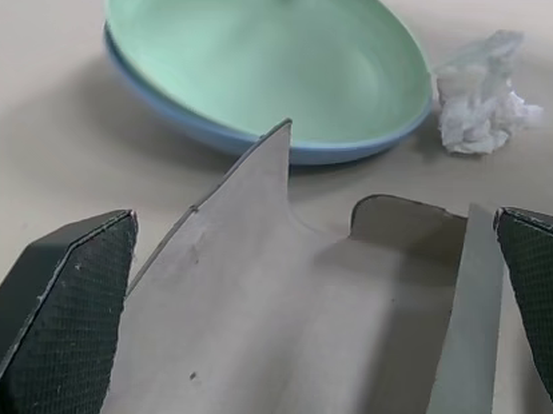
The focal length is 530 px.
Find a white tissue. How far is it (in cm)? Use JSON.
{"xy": [482, 111], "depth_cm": 27.8}
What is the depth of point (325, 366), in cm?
17.0
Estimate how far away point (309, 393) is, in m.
0.16
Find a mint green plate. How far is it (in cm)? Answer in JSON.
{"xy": [251, 48], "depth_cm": 31.9}
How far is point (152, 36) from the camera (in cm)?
28.3
